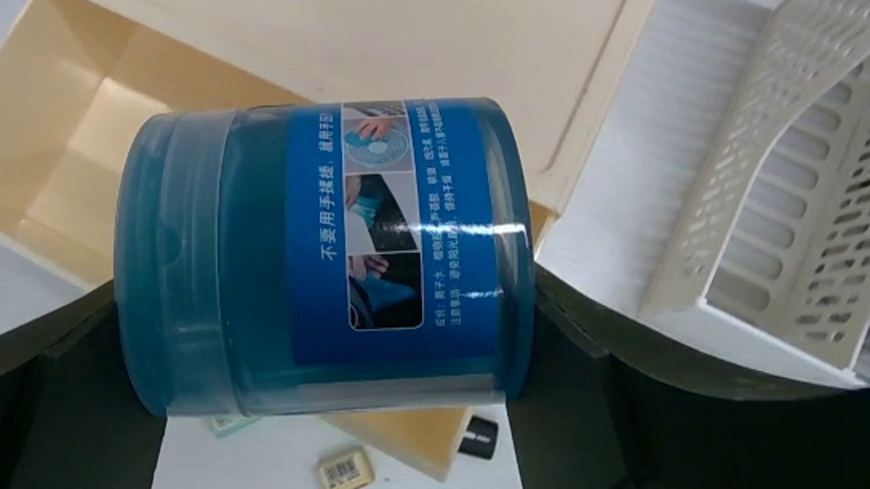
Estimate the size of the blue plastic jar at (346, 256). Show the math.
True size: about 6.9 cm
Edge pixels: (116, 268), (531, 247)
Size in the image = sqrt((531 - 116)^2 + (268 - 247)^2) = 416 px
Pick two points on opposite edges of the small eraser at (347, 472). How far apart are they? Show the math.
True size: about 3.5 cm
Edge pixels: (320, 484), (370, 462)
Size in the image = sqrt((370 - 320)^2 + (484 - 462)^2) = 55 px
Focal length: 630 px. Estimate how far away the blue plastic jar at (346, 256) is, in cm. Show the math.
Distance from the camera = focal length * true size / size in the image = 630 * 6.9 / 416 = 10.4 cm
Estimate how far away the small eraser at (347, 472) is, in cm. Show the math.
Distance from the camera = focal length * true size / size in the image = 630 * 3.5 / 55 = 40.1 cm
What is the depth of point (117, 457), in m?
0.103
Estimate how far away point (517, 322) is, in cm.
10.6
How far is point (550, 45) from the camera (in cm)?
22.5
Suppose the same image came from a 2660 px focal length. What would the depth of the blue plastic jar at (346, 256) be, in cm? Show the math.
Distance from the camera = focal length * true size / size in the image = 2660 * 6.9 / 416 = 44.1 cm
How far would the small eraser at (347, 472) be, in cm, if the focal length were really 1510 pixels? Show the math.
Distance from the camera = focal length * true size / size in the image = 1510 * 3.5 / 55 = 96.1 cm
